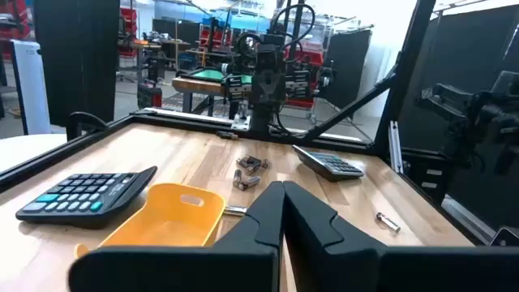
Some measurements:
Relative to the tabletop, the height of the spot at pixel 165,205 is 0.034 m.
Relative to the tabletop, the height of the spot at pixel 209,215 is 0.026 m.
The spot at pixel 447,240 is 0.000 m above the tabletop.
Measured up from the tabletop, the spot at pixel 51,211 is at 0.022 m.
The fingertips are 0.193 m off the tabletop.
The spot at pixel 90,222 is 0.017 m above the tabletop.
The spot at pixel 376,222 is 0.000 m above the tabletop.
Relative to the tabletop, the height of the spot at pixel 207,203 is 0.042 m.
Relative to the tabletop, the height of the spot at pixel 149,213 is 0.036 m.
